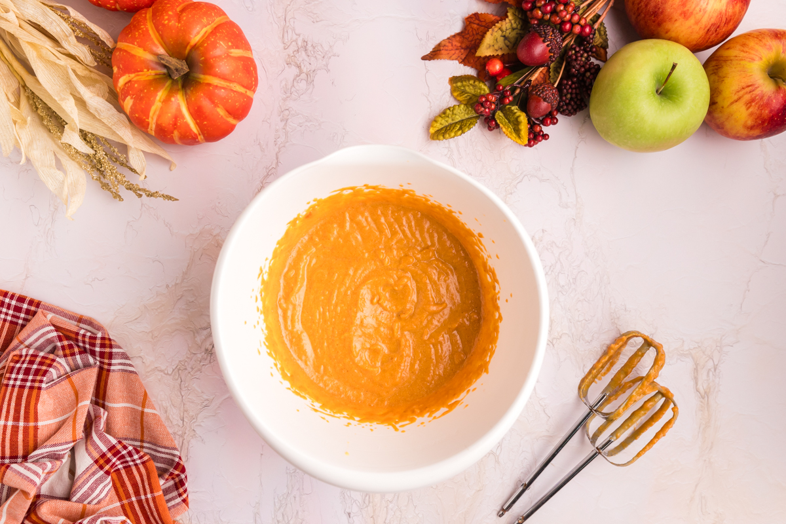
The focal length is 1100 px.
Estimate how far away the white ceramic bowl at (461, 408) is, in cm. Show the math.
Opposite edges: (379, 144), (379, 491)
Real span: about 24.3 cm
Apparent span = 491 - 144 = 347 px
Depth = focal length * real span / apparent span = 1100 * 24.3 / 347 = 77.0 cm
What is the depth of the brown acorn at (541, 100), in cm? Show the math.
Opposite edges: (542, 83), (542, 116)
Real span: about 2.4 cm
Apparent span = 116 - 83 = 33 px
Depth = focal length * real span / apparent span = 1100 * 2.4 / 33 = 80.0 cm
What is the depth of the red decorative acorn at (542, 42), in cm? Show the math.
Opposite edges: (518, 45), (562, 45)
Real span: about 3.2 cm
Apparent span = 562 - 518 = 44 px
Depth = focal length * real span / apparent span = 1100 * 3.2 / 44 = 80.0 cm
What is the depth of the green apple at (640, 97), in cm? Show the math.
Opposite edges: (590, 95), (709, 95)
Real span: about 8.5 cm
Apparent span = 709 - 590 = 119 px
Depth = focal length * real span / apparent span = 1100 * 8.5 / 119 = 78.6 cm
